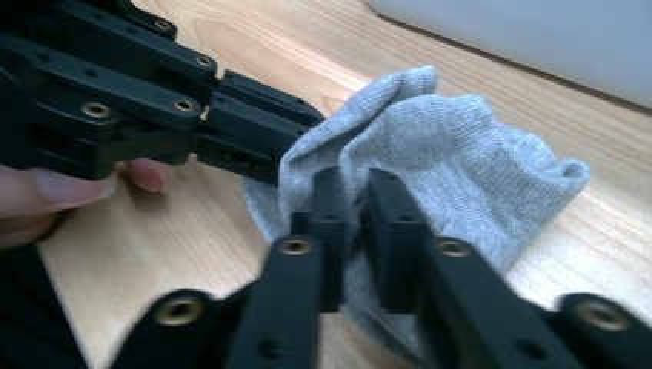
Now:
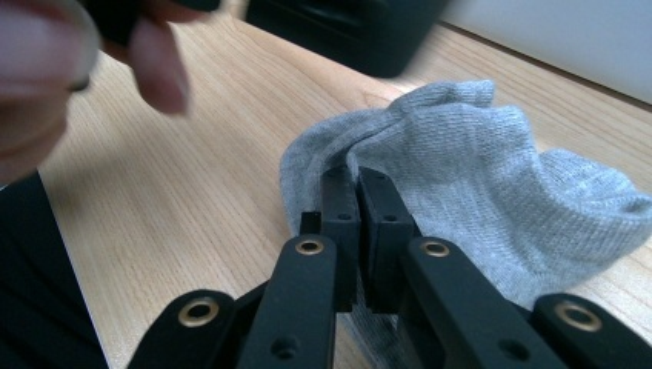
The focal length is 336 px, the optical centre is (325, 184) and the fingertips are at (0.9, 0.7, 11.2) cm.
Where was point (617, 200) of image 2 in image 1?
[561, 167]
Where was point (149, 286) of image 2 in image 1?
[129, 300]
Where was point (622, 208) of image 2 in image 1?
[563, 173]
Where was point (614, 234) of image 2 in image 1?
[567, 196]
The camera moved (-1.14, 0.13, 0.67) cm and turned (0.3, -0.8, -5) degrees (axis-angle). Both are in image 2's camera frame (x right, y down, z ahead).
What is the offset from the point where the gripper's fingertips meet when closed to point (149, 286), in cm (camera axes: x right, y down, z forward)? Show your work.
Match in image 1: (129, 300)
Lens distortion: small
Corrected for the turn = (129, 300) rotated by (-0.3, 0.8, 5) degrees = (126, 284)
Parallax in x = 126 - 149 = -23 px
Pixels from centre = 126 - 325 = -199 px
Depth = (focal length * move right - pixels from centre * move ahead) / parallax = (336 * (-1.14) - (-199) * 0.67) / (-23) = (-383.04 - (-133.33)) / (-23) = -249.71 / (-23) = 10.9 cm
Right of the camera = (x - centre x) * depth / focal length = (149 - 325) * 10.9 / 336 = -5.7 cm
Down from the camera = (y - centre y) * depth / focal length = (286 - 184) * 10.9 / 336 = 3.3 cm
From the fingertips = (right, down, depth) - fingertips = (-5.7, 3.3, 10.9) - (0.9, 0.7, 11.2) = (-6.6, 2.6, -0.3) cm
Between the fingers? no
